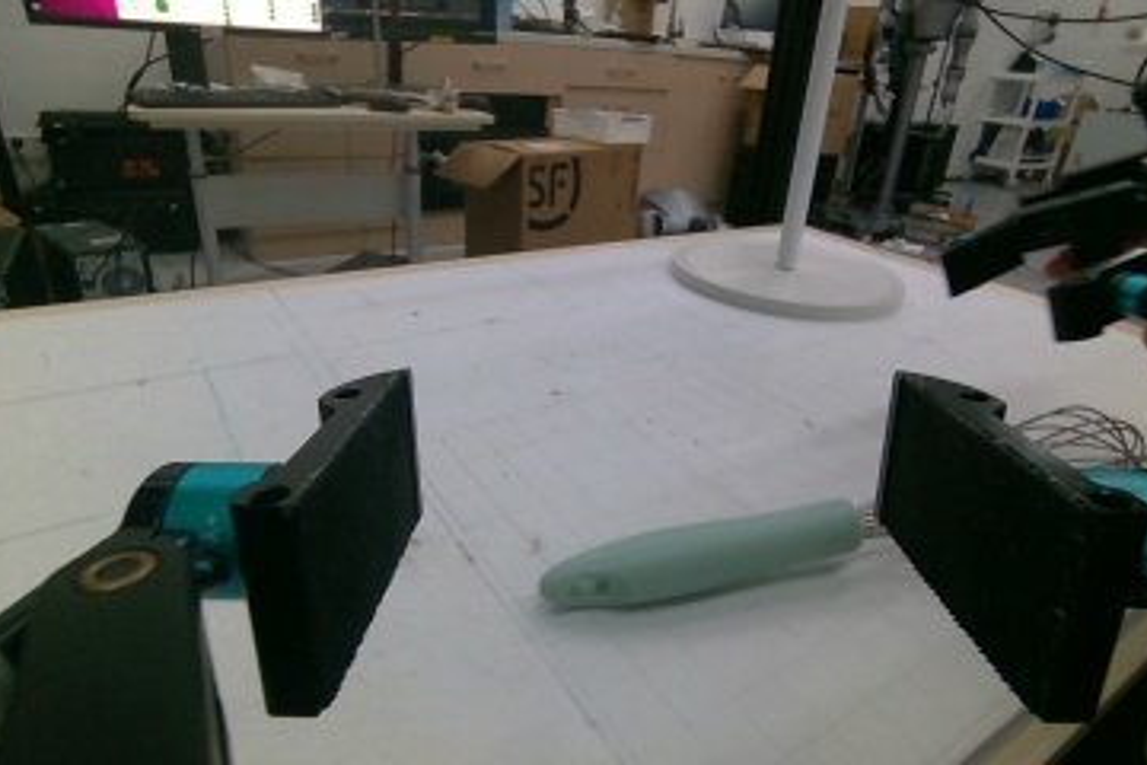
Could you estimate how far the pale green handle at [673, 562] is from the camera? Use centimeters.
~24.7 cm.
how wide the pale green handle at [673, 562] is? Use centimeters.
~2.4 cm.
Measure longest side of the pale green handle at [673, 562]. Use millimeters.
~126 mm.
